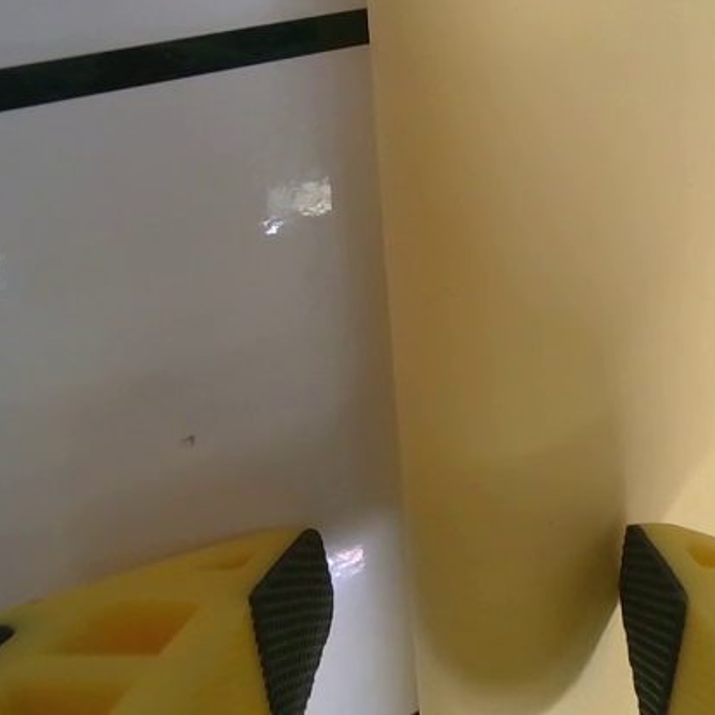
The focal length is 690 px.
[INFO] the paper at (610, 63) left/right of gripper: Right.
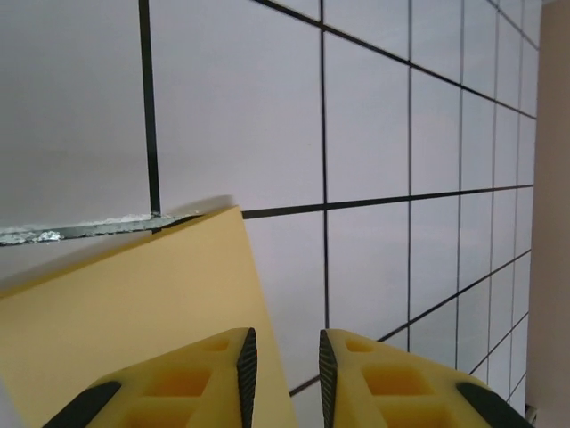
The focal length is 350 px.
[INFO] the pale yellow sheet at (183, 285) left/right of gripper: Left.
